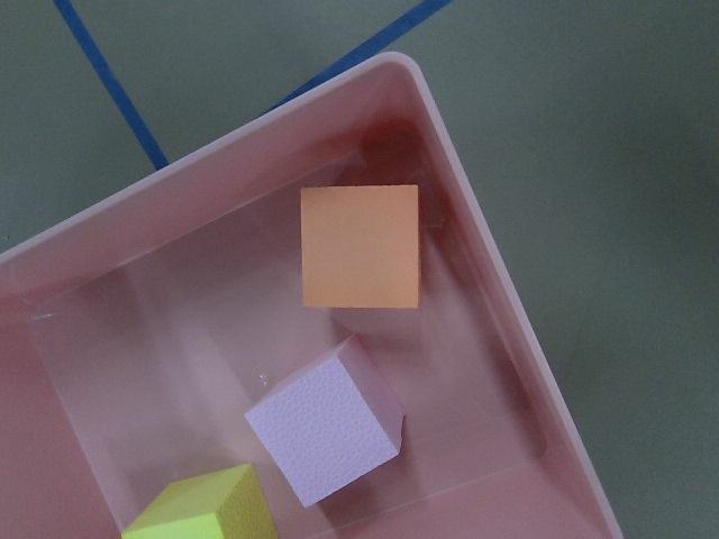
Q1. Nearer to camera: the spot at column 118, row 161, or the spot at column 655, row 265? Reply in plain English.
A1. Of the spot at column 118, row 161 and the spot at column 655, row 265, nearest the camera position is the spot at column 655, row 265.

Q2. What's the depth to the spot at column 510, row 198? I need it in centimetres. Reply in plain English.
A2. The spot at column 510, row 198 has a depth from the camera of 31.6 centimetres.

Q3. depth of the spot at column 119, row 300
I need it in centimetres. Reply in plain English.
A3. The estimated depth of the spot at column 119, row 300 from the camera is 36.1 centimetres.

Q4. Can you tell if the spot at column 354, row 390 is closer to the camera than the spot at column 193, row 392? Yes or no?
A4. Yes.

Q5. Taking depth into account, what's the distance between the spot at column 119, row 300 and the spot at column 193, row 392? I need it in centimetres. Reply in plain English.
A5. The spot at column 119, row 300 and the spot at column 193, row 392 are 8.2 centimetres apart.

